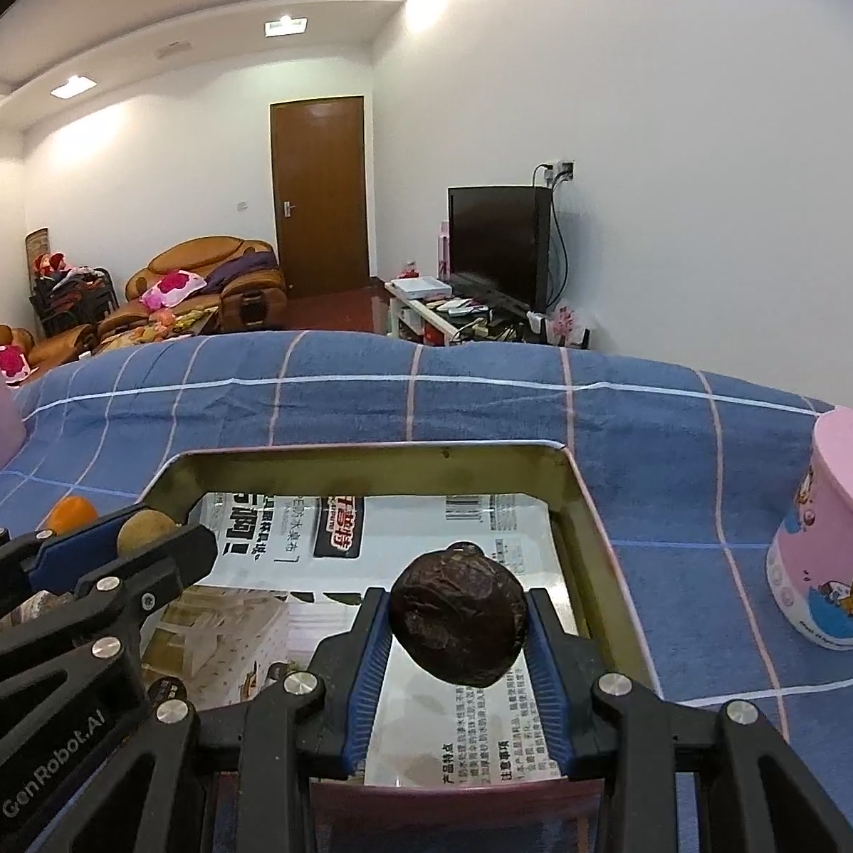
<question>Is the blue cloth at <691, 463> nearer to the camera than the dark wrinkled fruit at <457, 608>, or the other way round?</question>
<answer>The dark wrinkled fruit</answer>
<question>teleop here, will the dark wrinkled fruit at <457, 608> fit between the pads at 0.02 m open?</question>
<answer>No</answer>
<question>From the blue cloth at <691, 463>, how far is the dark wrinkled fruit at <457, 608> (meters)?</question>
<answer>Approx. 0.183 m</answer>
